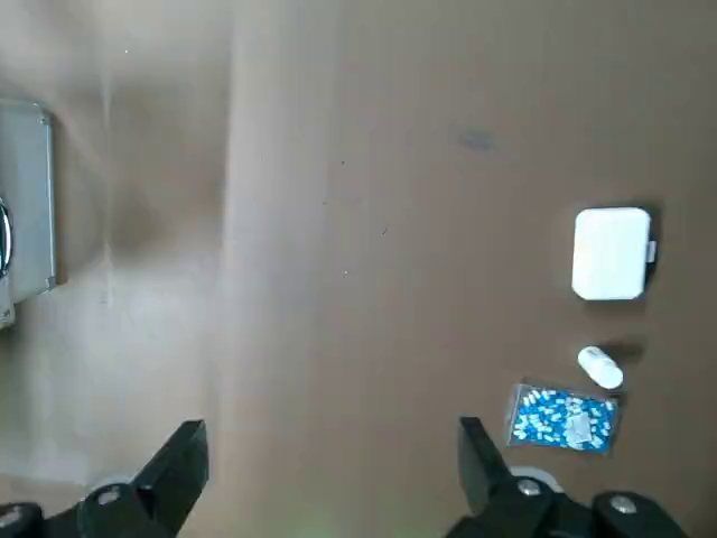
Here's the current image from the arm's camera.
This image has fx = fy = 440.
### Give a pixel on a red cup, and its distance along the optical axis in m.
not in this picture

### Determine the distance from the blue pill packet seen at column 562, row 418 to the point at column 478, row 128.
approximately 0.401 metres

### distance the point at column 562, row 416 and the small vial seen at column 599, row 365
approximately 0.097 metres

